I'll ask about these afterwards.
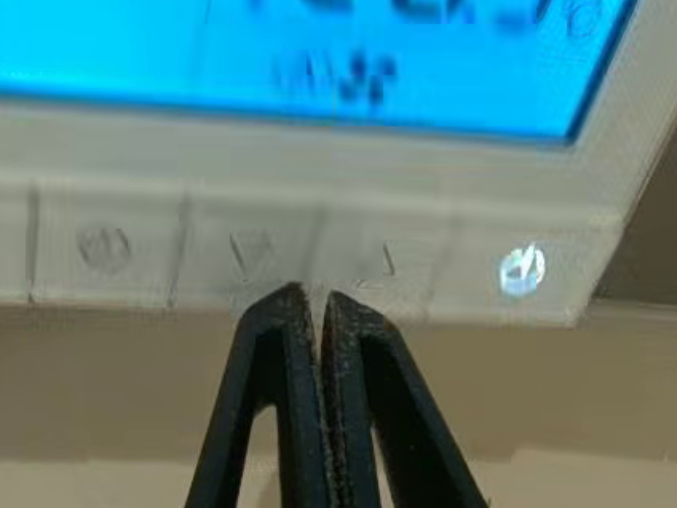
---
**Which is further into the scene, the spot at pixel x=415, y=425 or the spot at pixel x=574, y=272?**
The spot at pixel x=574, y=272

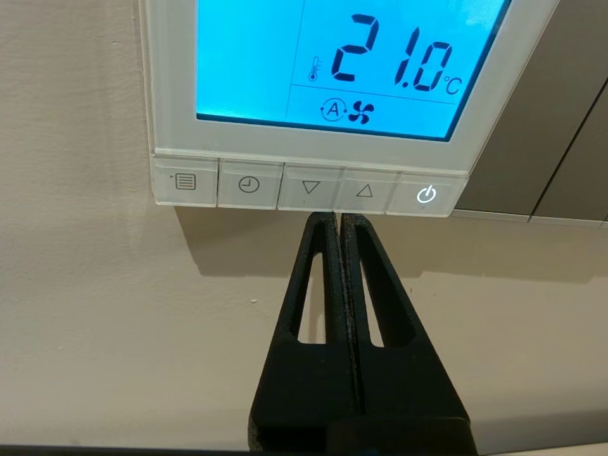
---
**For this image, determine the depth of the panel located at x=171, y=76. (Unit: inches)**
3.6 inches

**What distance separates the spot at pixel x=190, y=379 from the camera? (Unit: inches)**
7.6 inches

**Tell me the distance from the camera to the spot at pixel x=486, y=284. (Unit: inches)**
7.1 inches

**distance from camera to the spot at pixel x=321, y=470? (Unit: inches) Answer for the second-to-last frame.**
4.0 inches

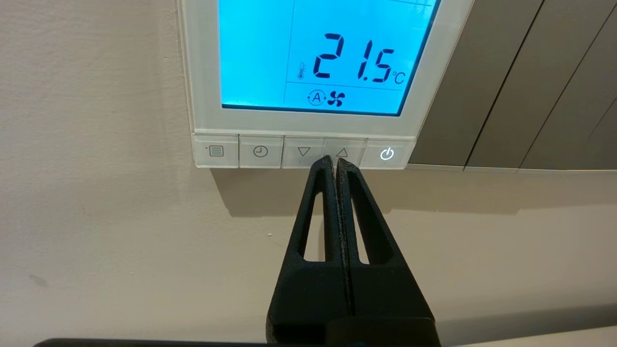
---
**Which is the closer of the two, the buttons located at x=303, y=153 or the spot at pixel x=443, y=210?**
The buttons located at x=303, y=153

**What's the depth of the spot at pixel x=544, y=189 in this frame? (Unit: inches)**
7.4 inches

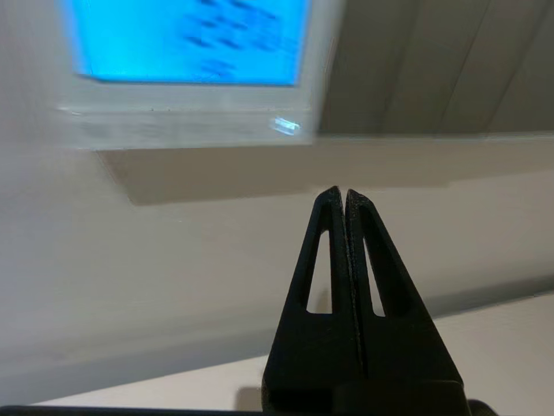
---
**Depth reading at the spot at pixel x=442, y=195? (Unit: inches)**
9.0 inches

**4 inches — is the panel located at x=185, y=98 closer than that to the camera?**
No

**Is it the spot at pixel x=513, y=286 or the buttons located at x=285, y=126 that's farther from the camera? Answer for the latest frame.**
The spot at pixel x=513, y=286

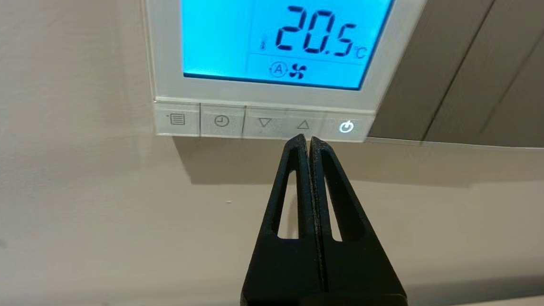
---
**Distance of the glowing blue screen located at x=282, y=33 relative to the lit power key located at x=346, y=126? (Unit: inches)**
1.9 inches

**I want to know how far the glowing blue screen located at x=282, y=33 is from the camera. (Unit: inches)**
4.1 inches

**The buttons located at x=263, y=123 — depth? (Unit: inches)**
4.9 inches

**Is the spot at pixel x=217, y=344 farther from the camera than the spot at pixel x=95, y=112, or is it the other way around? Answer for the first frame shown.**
The spot at pixel x=217, y=344

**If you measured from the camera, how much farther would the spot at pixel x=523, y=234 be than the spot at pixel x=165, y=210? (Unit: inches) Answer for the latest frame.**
3.2 inches

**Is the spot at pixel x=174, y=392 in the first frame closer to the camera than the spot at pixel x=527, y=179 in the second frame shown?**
No

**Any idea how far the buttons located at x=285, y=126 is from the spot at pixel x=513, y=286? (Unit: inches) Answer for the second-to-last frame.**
13.2 inches

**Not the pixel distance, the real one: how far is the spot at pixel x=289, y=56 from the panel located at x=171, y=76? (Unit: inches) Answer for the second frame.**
1.0 inches

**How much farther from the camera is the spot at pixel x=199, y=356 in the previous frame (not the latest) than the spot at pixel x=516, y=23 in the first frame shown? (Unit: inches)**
6.9 inches

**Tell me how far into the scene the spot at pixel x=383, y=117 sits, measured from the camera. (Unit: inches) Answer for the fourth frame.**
6.1 inches

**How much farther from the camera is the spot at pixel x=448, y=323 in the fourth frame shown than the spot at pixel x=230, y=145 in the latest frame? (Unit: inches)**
5.7 inches

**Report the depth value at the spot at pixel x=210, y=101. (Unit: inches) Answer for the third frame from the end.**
4.1 inches

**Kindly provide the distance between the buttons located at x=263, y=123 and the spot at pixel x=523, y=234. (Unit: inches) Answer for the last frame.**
10.5 inches

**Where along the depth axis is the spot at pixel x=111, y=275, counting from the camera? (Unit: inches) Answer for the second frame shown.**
5.7 inches

